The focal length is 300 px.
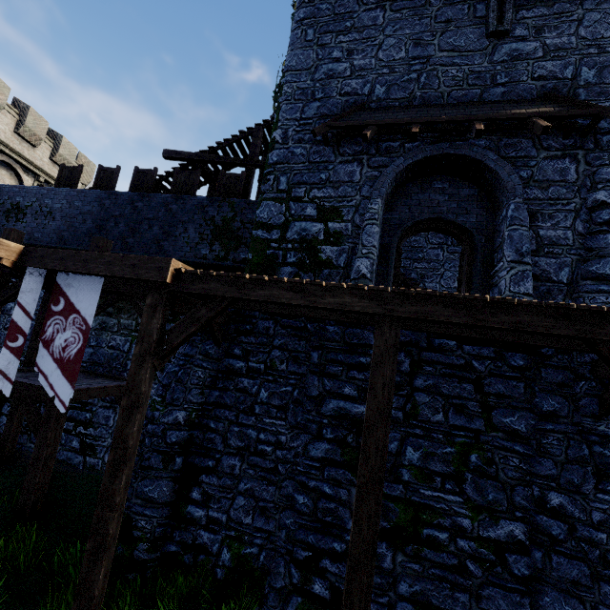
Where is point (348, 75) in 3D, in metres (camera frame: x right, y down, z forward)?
(1.24, -6.54, 8.70)

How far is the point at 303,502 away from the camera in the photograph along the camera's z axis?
591 centimetres

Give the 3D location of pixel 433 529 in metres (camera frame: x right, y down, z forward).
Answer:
(2.27, 3.97, 5.39)

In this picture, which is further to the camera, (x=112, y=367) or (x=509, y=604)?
(x=112, y=367)

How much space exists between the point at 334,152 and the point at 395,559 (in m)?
9.14

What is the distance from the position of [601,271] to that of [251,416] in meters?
7.81

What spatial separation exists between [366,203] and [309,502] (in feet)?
22.6

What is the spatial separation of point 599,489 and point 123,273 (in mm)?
9023

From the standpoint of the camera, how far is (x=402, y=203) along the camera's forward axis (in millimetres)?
8422

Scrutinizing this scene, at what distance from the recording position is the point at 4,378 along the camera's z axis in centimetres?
594

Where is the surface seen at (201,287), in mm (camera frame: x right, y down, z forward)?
(-1769, -302, 5219)

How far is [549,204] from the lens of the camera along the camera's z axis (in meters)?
6.74

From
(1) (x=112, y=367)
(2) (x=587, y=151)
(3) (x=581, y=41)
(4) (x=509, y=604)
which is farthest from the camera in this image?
(1) (x=112, y=367)

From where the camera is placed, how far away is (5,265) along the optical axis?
6113 mm

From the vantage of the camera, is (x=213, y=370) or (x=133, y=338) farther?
(x=133, y=338)

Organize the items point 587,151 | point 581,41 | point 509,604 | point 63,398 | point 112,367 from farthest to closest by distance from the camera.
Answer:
point 112,367 > point 581,41 > point 587,151 > point 63,398 > point 509,604

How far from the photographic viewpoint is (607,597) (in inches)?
181

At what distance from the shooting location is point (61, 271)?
20.2ft

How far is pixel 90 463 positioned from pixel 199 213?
386 inches

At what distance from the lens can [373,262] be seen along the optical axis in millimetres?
7348

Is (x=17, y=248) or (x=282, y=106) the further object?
(x=282, y=106)

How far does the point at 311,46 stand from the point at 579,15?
6772mm

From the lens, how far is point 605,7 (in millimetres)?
7250
